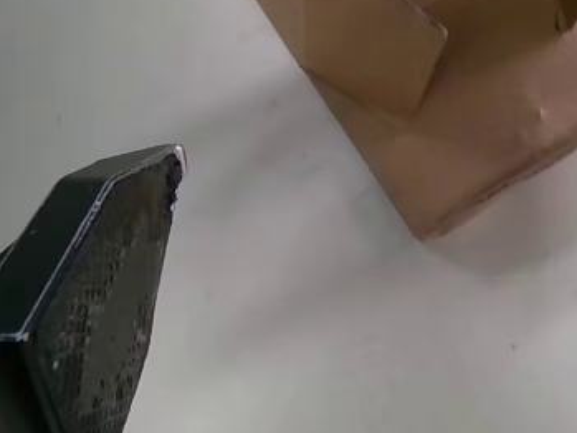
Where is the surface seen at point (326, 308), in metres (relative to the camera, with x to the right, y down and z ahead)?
(0.010, 0.022, 0.162)

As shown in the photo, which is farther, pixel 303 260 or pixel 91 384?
pixel 303 260

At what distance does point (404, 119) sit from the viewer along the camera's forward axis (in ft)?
0.584

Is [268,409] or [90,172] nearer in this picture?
[90,172]

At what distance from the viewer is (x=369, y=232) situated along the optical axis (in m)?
0.168

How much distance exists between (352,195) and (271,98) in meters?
0.038

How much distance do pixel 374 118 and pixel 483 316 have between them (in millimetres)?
61

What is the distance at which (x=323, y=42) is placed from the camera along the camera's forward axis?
16.8 centimetres

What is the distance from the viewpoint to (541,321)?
0.510ft

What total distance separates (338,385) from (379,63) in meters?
0.079

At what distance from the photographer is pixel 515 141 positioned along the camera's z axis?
17.2cm

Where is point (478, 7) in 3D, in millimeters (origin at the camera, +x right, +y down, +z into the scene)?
(58, -63, 187)

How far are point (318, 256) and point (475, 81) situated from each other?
68mm

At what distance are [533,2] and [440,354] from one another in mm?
109

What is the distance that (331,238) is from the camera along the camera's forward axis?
0.168 metres

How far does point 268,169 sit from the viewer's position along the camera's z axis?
0.176 meters

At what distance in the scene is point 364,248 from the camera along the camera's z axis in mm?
167

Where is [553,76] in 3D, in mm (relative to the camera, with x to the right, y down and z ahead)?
(76, -40, 178)

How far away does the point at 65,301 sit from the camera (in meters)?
0.066
